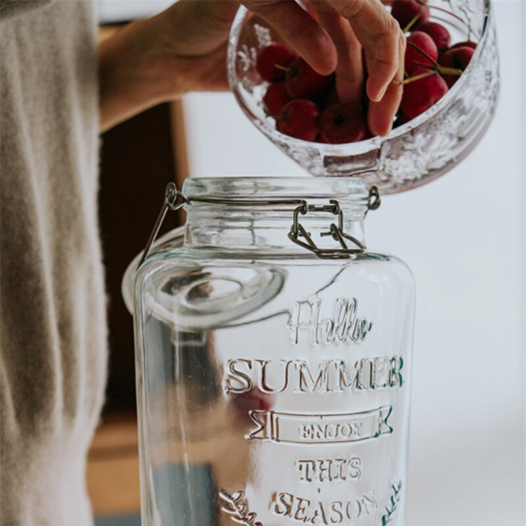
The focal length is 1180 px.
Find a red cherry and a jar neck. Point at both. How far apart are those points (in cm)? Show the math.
Red cherry: pixel (342, 124), depth ≈ 70.0 cm
Jar neck: pixel (270, 225), depth ≈ 65.8 cm
Gap in the image plane ≈ 7.5 cm
Depth gap = 70.0 - 65.8 = 4.2 cm
Distance = sqrt(gap in the image plane^2 + depth gap^2) = sqrt(7.5^2 + 4.2^2) = 8.6 cm
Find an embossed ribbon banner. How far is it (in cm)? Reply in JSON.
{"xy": [319, 427], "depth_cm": 62.6}
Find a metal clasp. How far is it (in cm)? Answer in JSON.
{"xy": [295, 229], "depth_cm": 63.4}
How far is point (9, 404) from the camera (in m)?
0.85
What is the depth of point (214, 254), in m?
0.65
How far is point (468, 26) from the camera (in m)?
0.75
